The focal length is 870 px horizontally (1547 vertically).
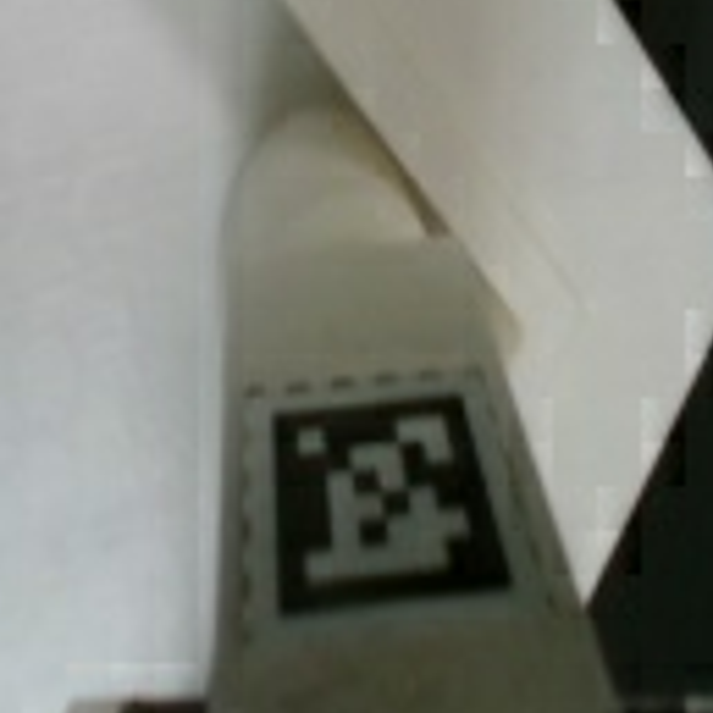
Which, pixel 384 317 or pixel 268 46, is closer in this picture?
pixel 384 317

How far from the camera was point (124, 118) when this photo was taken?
0.134 metres

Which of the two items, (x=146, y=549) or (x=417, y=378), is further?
(x=146, y=549)

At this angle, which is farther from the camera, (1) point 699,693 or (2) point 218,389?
(1) point 699,693

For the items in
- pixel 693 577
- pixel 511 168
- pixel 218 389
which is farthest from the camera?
pixel 693 577

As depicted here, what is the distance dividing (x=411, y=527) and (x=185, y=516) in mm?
83

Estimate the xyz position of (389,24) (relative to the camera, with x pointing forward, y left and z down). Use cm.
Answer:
(11.3, -0.4, -2.4)

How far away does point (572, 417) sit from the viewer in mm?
133

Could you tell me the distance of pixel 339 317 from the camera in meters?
0.095

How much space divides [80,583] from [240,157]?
0.166ft

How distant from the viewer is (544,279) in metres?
0.126

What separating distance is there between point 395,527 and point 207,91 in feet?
0.236

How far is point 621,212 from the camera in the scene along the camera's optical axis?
0.127 metres

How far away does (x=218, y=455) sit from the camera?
150mm

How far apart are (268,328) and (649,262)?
6.4 centimetres

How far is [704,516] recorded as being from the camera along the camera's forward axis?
177mm

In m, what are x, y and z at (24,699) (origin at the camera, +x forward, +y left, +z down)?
(0.154, 0.058, 0.034)

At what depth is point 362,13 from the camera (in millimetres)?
111

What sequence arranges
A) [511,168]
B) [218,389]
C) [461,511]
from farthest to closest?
[218,389] → [511,168] → [461,511]

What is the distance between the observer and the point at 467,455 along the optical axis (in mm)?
82

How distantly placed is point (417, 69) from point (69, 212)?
0.189 ft

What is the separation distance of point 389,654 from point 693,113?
0.111 m

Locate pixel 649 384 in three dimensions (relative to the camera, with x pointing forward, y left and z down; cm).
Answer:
(13.4, -4.5, 0.2)
